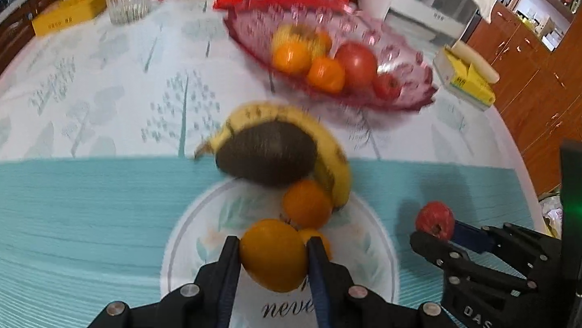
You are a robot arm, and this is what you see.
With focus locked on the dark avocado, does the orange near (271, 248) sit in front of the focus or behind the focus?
in front of the focus

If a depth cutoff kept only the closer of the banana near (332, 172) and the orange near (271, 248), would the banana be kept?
no

